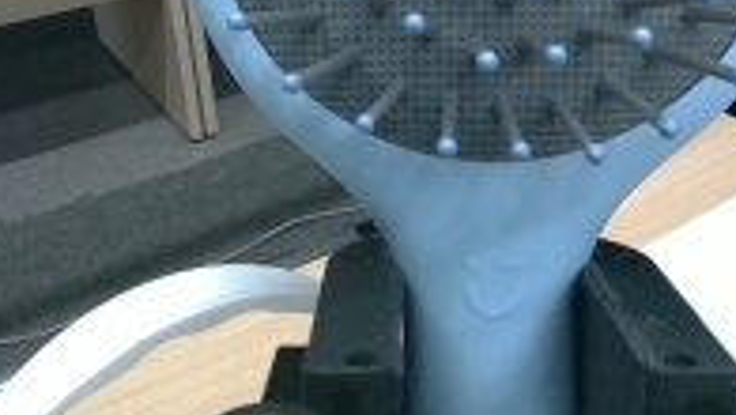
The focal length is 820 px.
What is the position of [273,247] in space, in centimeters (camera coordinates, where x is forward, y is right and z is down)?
(145.6, -16.3, 7.1)

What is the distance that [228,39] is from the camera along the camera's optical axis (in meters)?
0.089

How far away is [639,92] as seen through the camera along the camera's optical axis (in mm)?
86

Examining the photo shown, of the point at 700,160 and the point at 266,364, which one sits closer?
the point at 266,364

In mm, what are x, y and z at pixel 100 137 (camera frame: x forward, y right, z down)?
(1734, -549, -142)

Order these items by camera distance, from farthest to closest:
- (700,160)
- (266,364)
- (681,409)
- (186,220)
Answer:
(186,220), (700,160), (266,364), (681,409)

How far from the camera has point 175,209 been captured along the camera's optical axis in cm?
153.7

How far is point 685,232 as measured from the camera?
0.387m

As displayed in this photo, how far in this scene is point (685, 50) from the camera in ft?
0.257

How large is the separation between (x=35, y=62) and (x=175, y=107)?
0.506 meters

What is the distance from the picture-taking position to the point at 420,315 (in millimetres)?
94

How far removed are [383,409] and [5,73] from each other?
6.866 ft

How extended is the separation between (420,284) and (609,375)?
0.023 meters

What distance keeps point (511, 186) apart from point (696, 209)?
378 millimetres

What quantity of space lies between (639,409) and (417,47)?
0.141ft

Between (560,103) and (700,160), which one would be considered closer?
(560,103)

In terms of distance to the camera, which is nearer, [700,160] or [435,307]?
[435,307]

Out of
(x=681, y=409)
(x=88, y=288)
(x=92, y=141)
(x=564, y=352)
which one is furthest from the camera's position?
(x=92, y=141)

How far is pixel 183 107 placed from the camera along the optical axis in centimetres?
167.6

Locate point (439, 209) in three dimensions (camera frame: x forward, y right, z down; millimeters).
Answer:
(91, 8, 0)

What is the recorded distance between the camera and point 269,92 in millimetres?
90

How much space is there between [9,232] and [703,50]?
1547mm

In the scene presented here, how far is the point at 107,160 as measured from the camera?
5.463ft
